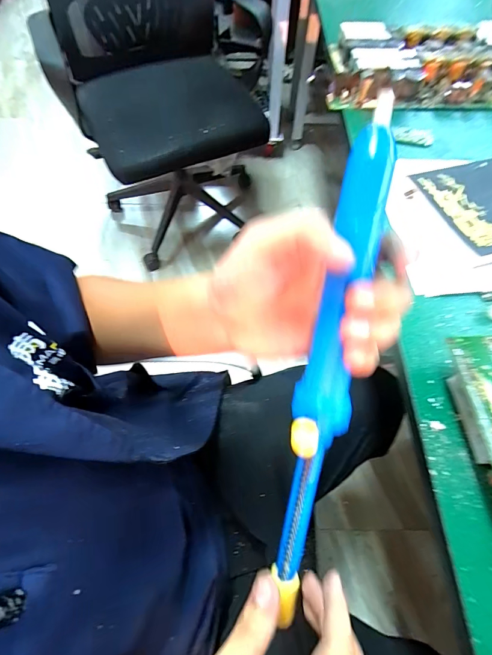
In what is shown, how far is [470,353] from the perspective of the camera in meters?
0.273

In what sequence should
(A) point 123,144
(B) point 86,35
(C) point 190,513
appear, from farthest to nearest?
(B) point 86,35, (A) point 123,144, (C) point 190,513

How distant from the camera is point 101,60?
1.203m

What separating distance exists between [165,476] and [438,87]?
26.85 inches

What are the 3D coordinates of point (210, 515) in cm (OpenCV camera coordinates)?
(-4.1, 21.9, 40.2)

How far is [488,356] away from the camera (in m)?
0.271

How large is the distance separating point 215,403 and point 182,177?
3.667 ft

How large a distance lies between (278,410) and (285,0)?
1.483 meters

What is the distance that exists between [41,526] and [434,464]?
0.881ft

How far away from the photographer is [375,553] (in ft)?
2.914

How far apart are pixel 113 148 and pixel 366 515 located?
1.254 meters

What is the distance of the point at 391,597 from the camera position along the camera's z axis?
0.843 meters

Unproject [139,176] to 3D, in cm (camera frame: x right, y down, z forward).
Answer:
(-30.8, -43.7, 100.0)

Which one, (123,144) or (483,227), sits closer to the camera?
(483,227)

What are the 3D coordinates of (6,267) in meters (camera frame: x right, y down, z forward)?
(-0.171, -0.043, 0.246)

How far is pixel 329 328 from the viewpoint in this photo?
19.7 centimetres

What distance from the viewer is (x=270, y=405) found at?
497 millimetres

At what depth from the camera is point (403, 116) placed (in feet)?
1.763

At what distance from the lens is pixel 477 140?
503 millimetres

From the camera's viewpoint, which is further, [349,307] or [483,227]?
[483,227]

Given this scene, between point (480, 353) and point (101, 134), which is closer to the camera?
point (480, 353)

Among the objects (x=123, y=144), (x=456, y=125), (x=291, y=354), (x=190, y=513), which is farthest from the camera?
(x=123, y=144)

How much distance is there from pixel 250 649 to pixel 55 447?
0.504 ft
